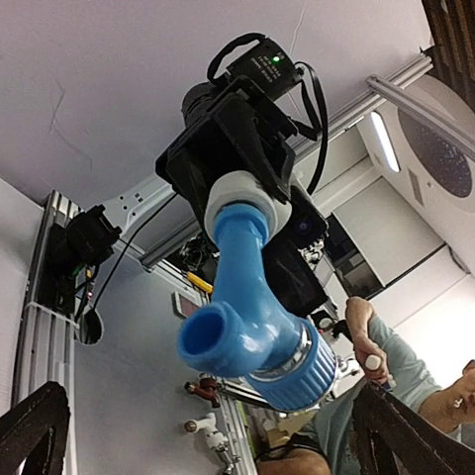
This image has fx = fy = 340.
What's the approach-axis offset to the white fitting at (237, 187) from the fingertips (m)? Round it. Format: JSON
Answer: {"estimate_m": 0.10}
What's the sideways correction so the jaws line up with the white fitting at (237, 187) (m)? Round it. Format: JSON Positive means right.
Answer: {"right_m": 0.01}
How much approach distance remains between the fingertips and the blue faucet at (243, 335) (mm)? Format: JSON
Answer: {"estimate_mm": 12}
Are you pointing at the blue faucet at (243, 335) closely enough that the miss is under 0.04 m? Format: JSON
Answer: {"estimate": true}
